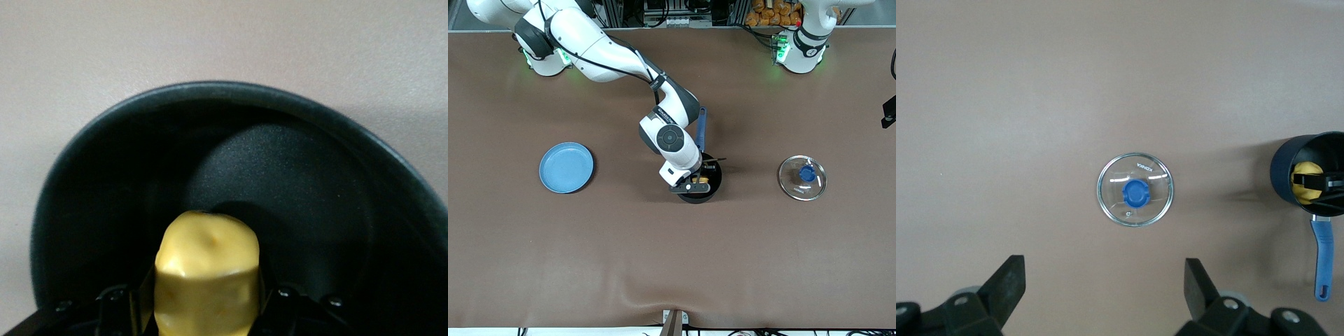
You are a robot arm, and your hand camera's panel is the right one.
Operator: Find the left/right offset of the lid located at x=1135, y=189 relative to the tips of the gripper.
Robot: 38 mm right
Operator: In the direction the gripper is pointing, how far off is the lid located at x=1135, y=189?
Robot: 406 mm
